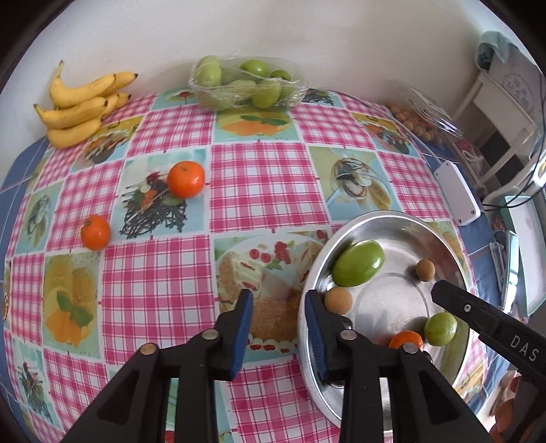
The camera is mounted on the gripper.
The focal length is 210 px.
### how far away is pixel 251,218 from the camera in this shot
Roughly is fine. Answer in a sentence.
The distance between the camera and pixel 251,218 comes out to 209 mm.

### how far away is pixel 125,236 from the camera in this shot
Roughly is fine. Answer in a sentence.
The distance between the camera and pixel 125,236 comes out to 180 mm.

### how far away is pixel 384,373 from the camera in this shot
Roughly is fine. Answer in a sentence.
The distance between the camera and pixel 384,373 comes out to 63 mm.

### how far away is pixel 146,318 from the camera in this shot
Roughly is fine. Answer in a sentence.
The distance between the camera and pixel 146,318 comes out to 155 mm.

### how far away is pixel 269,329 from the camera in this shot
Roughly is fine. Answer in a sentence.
The distance between the camera and pixel 269,329 comes out to 170 mm.

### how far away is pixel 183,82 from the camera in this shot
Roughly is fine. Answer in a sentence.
The distance between the camera and pixel 183,82 comes out to 295 mm.

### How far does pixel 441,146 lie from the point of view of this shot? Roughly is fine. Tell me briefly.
The camera sees pixel 441,146 at a depth of 368 mm.

